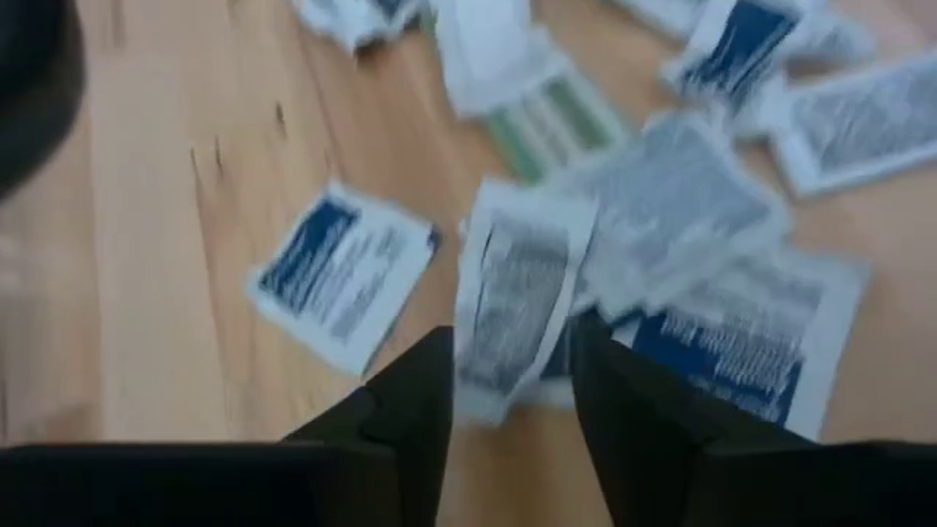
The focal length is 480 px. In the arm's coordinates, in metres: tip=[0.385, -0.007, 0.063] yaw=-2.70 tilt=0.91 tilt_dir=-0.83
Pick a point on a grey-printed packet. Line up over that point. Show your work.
Grey-printed packet: at (510, 299)
Where the gripper would land: (531, 368)
Error right in the image ≈ -0.004 m
Error up in the image ≈ 0.018 m
Image right, in the arm's axes = (cos(yaw), sin(yaw)) = (cos(-2.70), sin(-2.70)) = (-0.904, -0.427)
Image up, in the arm's axes = (-sin(yaw), cos(yaw)) = (0.427, -0.904)
Move = error right × image right + error up × image up = -0.004 × (-0.904, -0.427) + 0.018 × (0.427, -0.904) = (0.011, -0.015) m
Goal = tip + move = (0.385, -0.007) + (0.011, -0.015) = (0.396, -0.022) m
Length of the move = √(0.011² + (-0.015)²) = 0.019 m
Lined up to begin with (within 0.02 m)? 0.019 < 0.02, so yes
